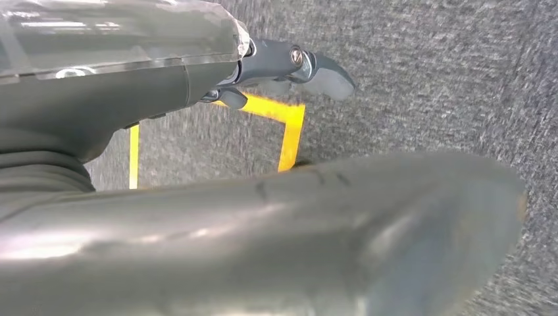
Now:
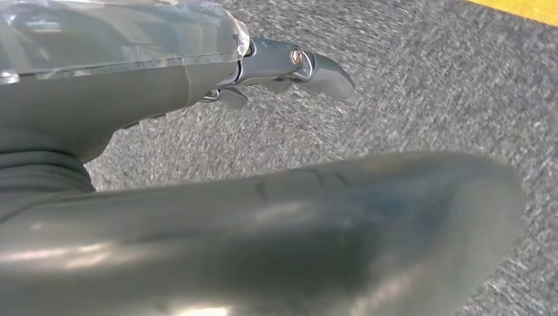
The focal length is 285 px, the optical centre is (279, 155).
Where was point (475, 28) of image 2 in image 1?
out of view
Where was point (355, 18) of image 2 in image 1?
out of view
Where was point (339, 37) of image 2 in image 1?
out of view
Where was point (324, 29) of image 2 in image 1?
out of view
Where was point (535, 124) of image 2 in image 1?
out of view
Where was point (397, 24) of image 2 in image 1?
out of view
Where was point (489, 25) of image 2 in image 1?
out of view
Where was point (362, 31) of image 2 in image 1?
out of view
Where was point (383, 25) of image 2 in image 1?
out of view
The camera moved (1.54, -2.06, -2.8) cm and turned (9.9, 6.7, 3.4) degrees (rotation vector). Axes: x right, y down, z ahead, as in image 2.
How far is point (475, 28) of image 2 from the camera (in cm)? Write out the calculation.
In image 1: out of view, so can't triangulate
Depth ≈ 45.5 cm
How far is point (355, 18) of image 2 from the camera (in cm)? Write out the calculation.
In image 1: out of view, so can't triangulate
Depth ≈ 50.4 cm
